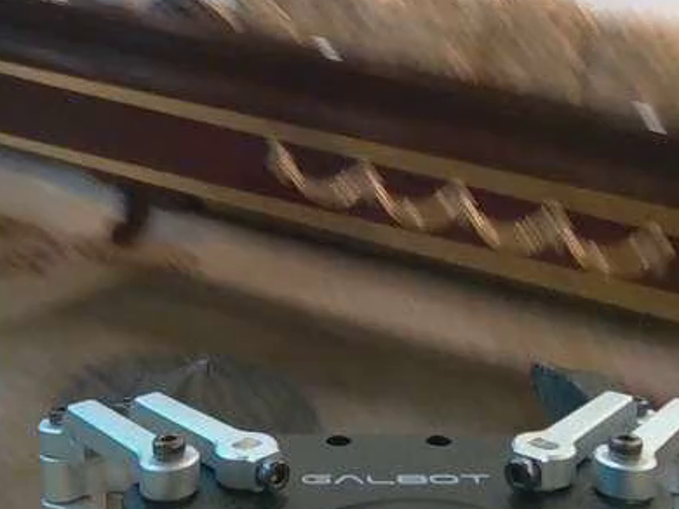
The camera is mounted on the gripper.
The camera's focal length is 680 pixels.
Between the surface at x=491, y=161 and the surface at x=26, y=89, the distance is 60 centimeters.
The estimated depth of the surface at x=190, y=161 from the camera is 85 centimeters.
The direct distance between the surface at x=474, y=178 and the surface at x=667, y=255 works out to 23 centimeters.
In the real scene, the surface at x=237, y=405 and the surface at x=190, y=161 are separated by 36 centimeters, point to point.
Along the camera's viewing axis, the surface at x=667, y=255 is 75 centimeters out.
